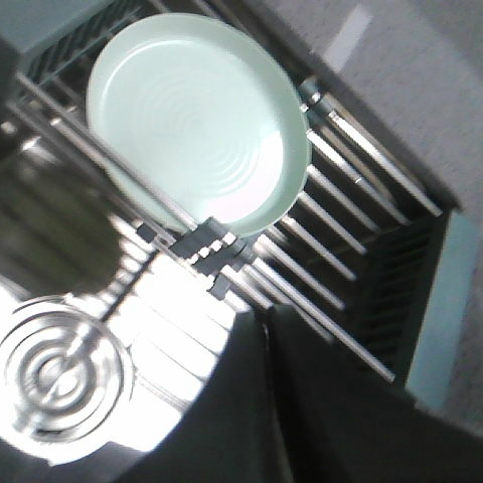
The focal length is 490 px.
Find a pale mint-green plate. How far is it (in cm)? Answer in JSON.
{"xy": [195, 120], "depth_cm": 40.1}
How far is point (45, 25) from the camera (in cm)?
29.6
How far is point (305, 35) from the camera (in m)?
0.44
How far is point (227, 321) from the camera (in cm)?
48.9
